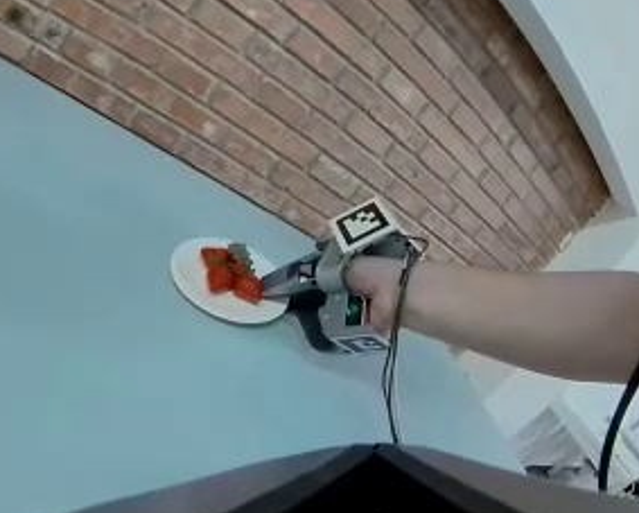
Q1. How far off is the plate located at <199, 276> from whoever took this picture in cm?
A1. 40.1

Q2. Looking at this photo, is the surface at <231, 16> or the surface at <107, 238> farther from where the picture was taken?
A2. surface at <231, 16>

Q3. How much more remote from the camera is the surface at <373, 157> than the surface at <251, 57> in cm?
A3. 13.1

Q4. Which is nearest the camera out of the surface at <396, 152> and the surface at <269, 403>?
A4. surface at <269, 403>

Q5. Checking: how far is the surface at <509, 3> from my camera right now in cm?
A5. 53.9

